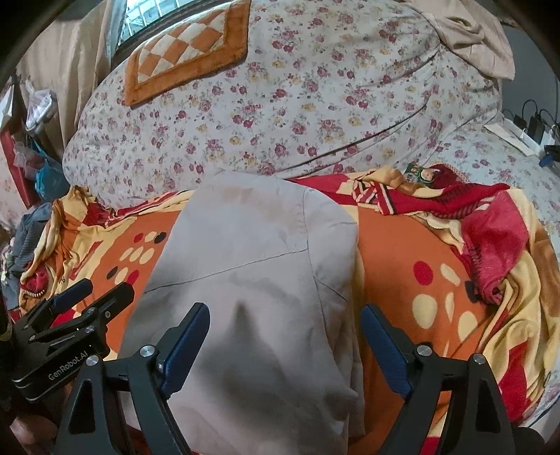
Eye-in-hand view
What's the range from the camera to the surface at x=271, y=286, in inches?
6.3 in.

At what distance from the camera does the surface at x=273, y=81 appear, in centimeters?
38.7 cm.

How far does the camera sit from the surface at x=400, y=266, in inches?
9.0 in.

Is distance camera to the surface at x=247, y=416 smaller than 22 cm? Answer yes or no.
Yes.

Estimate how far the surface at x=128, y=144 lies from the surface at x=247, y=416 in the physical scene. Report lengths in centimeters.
74.4 cm.

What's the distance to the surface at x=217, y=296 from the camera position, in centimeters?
16.7 cm.

